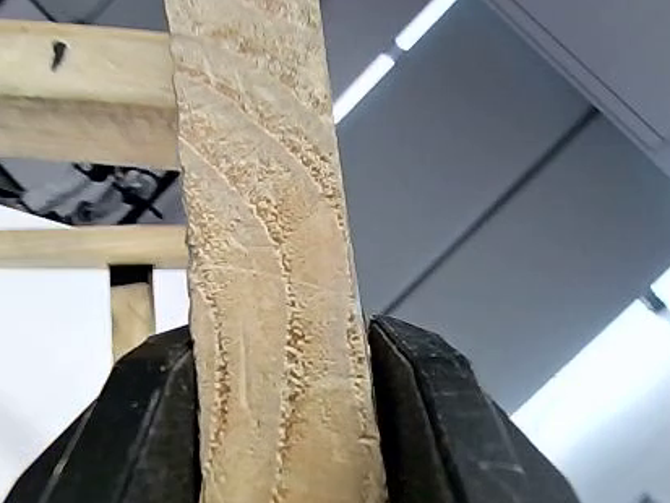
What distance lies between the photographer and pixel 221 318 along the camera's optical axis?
77 millimetres

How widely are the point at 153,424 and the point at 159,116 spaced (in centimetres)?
6.1

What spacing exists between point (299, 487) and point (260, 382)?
16 millimetres

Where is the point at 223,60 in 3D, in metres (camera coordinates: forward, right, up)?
(0.093, -0.021, 0.035)

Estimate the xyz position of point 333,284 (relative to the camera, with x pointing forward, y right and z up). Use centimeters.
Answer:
(8.0, 0.0, -0.6)

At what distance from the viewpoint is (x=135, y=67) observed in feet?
0.310

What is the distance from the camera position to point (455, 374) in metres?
0.070

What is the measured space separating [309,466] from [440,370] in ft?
0.078

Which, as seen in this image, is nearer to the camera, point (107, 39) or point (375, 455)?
point (375, 455)

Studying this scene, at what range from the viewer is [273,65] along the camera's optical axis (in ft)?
0.309

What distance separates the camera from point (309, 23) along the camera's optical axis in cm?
9.8

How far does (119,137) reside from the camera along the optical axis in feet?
0.339

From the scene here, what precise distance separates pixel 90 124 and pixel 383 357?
75 mm

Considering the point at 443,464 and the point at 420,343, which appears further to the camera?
the point at 420,343

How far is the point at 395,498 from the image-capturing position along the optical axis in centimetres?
6.8

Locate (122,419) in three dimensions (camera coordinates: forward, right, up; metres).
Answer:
(0.060, -0.027, -0.021)

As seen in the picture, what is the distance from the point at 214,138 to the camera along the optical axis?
8.8cm

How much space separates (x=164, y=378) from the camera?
6.6 centimetres

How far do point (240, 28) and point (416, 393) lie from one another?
7.4cm

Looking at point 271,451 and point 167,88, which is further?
point 167,88

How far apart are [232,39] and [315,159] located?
0.096 feet
